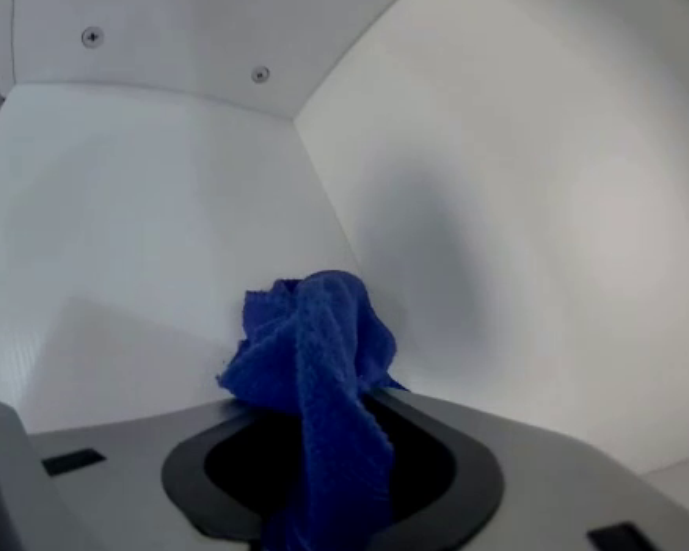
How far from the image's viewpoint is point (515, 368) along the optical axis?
0.416ft

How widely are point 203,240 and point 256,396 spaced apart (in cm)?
9.6

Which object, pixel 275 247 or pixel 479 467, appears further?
pixel 275 247

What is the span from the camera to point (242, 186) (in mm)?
157

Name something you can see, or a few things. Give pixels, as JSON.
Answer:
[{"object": "crumpled blue cloth", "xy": [313, 399]}]

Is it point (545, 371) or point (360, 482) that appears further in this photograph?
point (545, 371)

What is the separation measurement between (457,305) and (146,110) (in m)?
0.25

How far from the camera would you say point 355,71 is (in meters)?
0.16

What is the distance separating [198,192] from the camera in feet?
0.44

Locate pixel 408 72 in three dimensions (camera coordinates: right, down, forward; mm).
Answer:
(47, -145, 137)

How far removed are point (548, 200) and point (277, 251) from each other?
169 mm

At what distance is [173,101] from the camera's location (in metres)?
0.13

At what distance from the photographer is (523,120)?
10.1 cm

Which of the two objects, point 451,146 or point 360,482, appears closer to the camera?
point 360,482

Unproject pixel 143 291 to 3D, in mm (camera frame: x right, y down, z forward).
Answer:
(-99, 8, 96)

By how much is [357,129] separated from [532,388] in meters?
0.23

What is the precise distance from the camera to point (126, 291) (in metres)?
0.09

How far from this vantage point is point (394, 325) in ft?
0.62
